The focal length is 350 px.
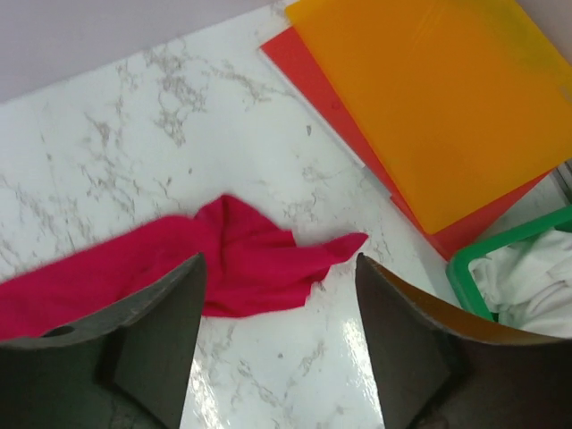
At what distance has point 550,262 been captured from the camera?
31.5cm

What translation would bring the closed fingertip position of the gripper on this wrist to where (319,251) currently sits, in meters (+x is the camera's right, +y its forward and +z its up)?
(0.036, 0.187, -0.014)

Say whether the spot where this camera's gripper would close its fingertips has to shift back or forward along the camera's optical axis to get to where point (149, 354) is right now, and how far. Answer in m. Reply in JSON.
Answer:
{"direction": "back", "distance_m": 0.063}

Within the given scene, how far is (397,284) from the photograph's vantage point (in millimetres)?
108

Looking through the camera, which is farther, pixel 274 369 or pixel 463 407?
pixel 274 369

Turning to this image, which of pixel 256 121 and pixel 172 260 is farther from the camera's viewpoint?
pixel 256 121

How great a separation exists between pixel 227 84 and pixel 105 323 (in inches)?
14.95

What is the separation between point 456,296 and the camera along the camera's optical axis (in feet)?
1.163

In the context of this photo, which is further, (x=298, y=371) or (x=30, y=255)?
(x=30, y=255)

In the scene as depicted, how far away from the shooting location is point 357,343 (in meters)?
0.351

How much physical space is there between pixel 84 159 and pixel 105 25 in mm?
149

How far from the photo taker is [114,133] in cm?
40.7

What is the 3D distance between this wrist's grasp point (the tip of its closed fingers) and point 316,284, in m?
0.224

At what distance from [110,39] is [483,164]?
43.3 centimetres

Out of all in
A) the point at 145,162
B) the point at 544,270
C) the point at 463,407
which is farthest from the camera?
the point at 145,162

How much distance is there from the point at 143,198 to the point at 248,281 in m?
0.153

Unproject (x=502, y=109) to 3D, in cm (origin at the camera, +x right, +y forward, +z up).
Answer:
(23.7, 37.5, 11.5)

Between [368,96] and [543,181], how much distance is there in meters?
0.212

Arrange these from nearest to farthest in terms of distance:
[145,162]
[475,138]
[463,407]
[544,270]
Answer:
[463,407]
[544,270]
[475,138]
[145,162]

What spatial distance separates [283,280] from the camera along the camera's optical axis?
0.344 metres

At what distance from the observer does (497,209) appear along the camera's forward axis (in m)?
0.354

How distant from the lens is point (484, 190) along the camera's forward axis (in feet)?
1.169

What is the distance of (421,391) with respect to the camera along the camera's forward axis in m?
0.078

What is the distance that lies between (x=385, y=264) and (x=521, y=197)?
15.5 cm

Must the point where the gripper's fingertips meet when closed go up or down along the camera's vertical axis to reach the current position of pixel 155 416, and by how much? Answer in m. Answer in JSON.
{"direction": "down", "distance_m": 0.031}

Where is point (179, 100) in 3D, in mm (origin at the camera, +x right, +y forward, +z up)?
(-124, 412, 136)

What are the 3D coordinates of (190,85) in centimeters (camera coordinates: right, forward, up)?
(-11.2, 41.5, 15.5)
